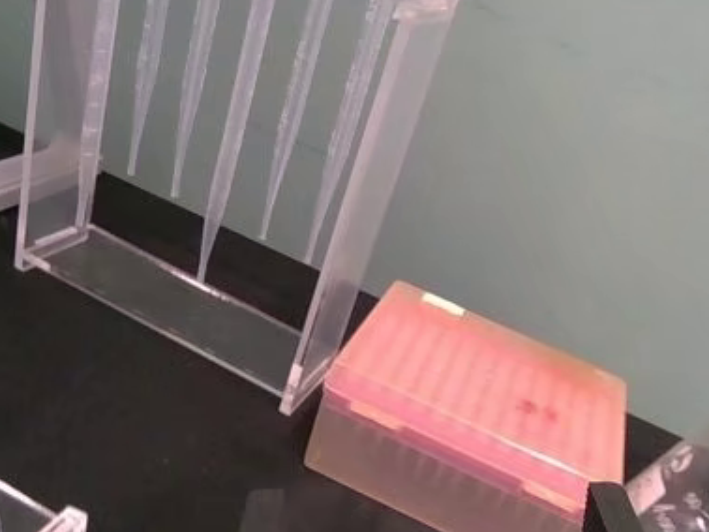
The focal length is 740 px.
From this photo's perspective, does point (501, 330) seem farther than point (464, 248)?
No

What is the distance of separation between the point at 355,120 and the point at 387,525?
0.16m

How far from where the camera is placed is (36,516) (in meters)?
0.16

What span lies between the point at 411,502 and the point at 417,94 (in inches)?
6.34

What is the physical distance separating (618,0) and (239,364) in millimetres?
446

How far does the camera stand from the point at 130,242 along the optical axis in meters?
0.39

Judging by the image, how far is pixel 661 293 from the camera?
2.210ft

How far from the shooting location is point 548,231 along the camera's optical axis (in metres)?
0.69

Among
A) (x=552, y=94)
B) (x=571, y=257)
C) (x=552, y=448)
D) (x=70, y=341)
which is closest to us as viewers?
(x=552, y=448)

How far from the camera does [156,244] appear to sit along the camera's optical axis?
400 millimetres

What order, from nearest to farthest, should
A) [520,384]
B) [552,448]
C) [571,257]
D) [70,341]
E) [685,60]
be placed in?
[552,448], [520,384], [70,341], [685,60], [571,257]

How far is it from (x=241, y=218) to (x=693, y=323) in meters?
0.47

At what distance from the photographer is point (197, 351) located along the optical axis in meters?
0.34

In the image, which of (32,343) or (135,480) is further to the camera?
(32,343)

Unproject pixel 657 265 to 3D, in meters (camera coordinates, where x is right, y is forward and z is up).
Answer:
(0.277, 0.664, 0.001)

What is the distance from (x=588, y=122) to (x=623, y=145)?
0.04 meters

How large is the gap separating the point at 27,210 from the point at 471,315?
21.0 centimetres

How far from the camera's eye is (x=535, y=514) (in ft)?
0.89

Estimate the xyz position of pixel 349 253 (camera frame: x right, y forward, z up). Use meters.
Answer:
(-0.002, 0.305, 0.005)

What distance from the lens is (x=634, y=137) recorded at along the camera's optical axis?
0.63 meters

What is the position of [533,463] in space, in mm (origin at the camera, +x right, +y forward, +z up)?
(65, 264, -72)

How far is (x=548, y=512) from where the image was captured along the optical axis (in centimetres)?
26.8

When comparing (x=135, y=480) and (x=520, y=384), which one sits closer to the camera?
(x=135, y=480)
